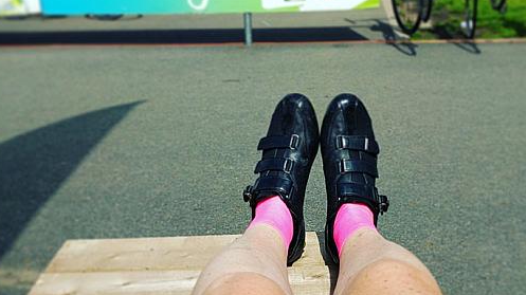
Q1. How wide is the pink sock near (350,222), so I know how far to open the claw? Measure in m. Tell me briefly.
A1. Something like 0.07 m.

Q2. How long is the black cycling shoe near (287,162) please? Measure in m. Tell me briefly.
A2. It comes to about 0.25 m.

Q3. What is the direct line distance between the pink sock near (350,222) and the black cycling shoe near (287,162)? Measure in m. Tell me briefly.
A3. The distance is about 0.15 m.

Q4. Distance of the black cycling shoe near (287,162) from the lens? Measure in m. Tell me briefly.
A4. The black cycling shoe near (287,162) sits about 1.38 m away.

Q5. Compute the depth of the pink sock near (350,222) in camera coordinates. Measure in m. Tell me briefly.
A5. Somewhere near 1.45 m.

